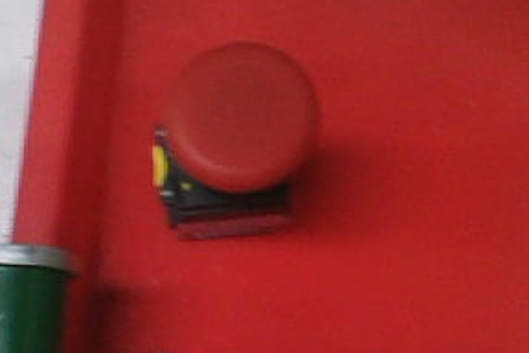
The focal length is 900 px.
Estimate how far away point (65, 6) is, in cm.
27.5
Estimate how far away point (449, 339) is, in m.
0.283
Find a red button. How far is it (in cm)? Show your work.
Pixel: (241, 107)
Opposite edges: (170, 140), (315, 95)
Apparent size = √((315 - 170)² + (140 - 95)²) = 152 px
Actual size ≈ 3.8 cm
Depth = focal length × actual size / apparent size = 900 × 3.8 / 152 = 22.5 cm
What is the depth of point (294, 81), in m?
0.223
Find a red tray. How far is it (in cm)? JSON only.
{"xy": [493, 300], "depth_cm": 28.6}
